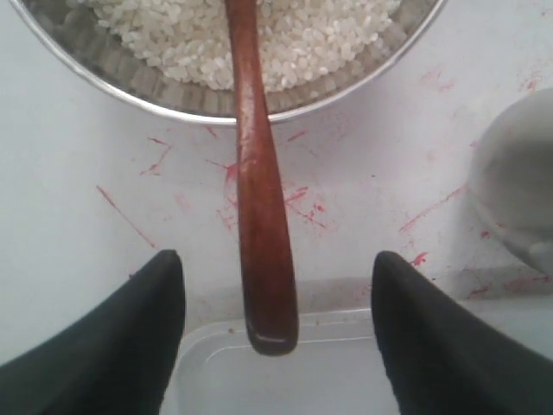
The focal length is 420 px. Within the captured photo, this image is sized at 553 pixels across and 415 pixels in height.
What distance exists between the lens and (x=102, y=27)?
140 millimetres

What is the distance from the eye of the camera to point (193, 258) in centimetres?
20.0

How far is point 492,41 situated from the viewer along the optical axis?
192mm

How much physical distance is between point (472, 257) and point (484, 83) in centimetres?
8.1

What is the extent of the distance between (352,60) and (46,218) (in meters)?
0.15

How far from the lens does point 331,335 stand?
207 mm

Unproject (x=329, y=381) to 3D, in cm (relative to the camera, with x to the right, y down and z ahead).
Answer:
(2.7, 9.5, 21.1)

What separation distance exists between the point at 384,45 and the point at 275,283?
0.260 ft

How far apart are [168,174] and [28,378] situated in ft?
0.44

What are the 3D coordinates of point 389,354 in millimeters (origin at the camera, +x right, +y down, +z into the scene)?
(28, 41, 105)

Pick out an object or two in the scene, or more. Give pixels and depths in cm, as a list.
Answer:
- steel bowl (104, 65): 12.9 cm
- brown wooden spoon (260, 199): 11.5 cm
- white plastic tray (260, 380): 21.0 cm

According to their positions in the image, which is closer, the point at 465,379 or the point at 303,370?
the point at 465,379

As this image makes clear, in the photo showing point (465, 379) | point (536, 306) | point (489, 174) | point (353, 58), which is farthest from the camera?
point (536, 306)

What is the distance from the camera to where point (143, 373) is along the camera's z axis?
93 mm

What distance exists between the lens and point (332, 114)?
0.19 m

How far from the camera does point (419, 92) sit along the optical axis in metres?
0.19

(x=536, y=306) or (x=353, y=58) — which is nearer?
(x=353, y=58)

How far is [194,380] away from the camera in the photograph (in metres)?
0.21
